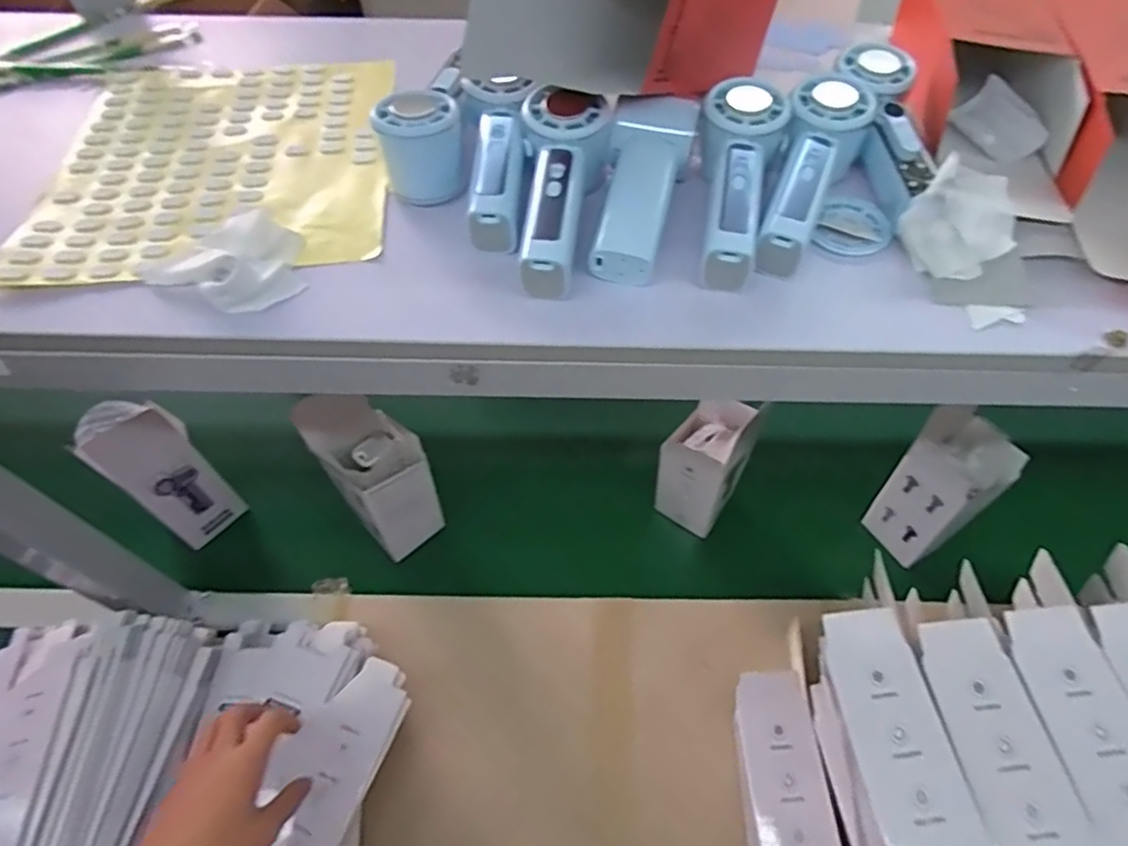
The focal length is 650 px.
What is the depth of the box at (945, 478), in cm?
73.0
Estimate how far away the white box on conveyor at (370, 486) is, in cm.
73.2
